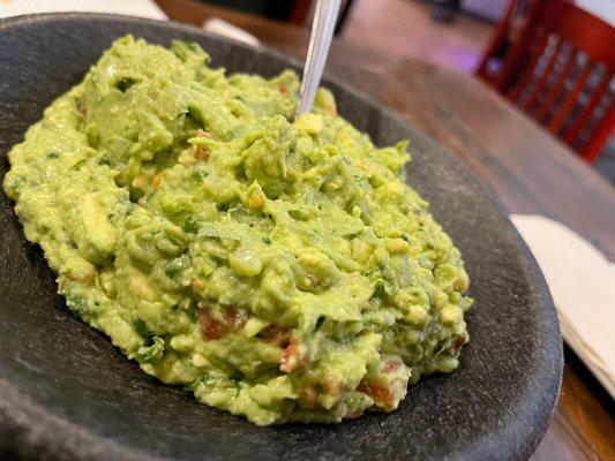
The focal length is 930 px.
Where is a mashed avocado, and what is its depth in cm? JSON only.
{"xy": [239, 237], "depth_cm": 27.0}
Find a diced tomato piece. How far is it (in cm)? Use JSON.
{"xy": [219, 324], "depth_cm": 26.8}
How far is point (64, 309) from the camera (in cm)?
28.0
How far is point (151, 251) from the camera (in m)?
0.272
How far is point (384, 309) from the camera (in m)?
0.281
